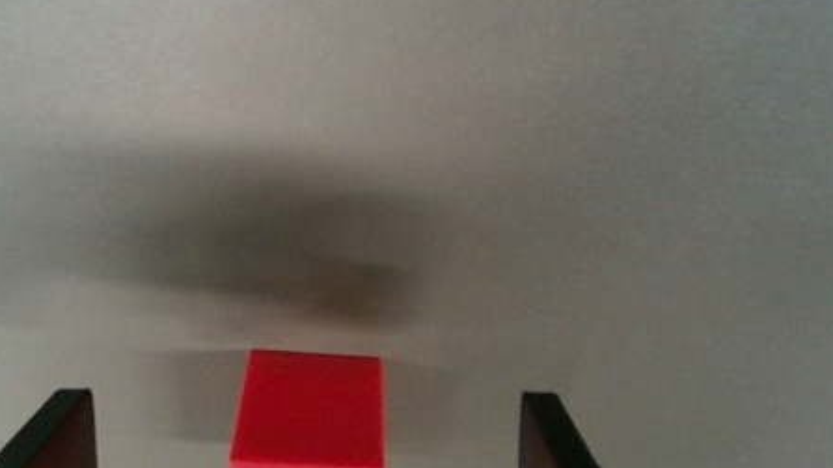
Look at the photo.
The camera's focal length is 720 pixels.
In the gripper's frame, the red cube at pixel (x=308, y=444) sits relative to its pointing line, up or down, at 0.2 cm down.
